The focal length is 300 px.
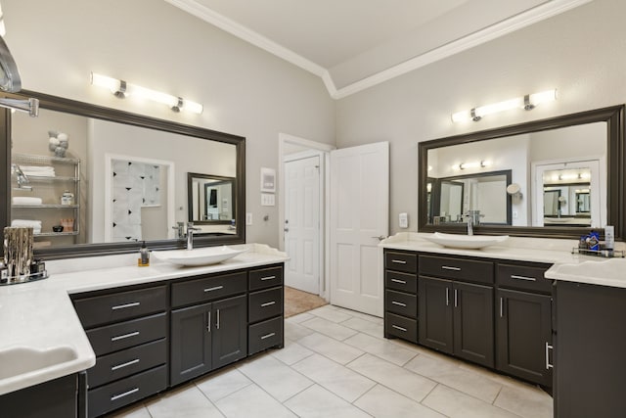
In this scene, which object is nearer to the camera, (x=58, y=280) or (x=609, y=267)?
(x=609, y=267)

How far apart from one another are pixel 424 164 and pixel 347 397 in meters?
2.34

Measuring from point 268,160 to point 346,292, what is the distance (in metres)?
1.91

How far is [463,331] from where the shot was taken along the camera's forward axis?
2408 mm

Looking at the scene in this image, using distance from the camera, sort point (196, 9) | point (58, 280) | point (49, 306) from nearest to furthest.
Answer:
point (49, 306), point (58, 280), point (196, 9)

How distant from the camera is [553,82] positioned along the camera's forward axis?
246cm

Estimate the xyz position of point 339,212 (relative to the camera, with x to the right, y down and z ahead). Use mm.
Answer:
(349, 51, 3857)

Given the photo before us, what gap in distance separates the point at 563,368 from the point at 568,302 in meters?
0.33

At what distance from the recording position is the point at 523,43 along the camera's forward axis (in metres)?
2.59

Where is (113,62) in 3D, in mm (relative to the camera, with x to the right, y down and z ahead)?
(-1501, -1106, 2242)

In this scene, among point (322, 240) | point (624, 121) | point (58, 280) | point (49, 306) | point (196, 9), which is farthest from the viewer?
point (322, 240)

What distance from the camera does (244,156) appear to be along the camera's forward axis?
3.00m

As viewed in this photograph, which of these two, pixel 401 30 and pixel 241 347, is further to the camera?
pixel 401 30

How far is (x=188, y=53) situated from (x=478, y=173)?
2907 mm

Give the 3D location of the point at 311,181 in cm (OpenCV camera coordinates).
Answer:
(-2, -40, 437)

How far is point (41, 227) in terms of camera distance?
195cm

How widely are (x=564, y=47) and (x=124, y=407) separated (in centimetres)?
415

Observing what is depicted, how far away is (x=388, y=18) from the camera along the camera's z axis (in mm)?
2818

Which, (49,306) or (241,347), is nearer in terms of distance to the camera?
(49,306)

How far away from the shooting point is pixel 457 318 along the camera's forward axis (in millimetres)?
2447

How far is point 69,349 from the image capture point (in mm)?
816

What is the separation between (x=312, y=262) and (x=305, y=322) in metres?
1.13

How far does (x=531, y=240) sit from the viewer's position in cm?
255
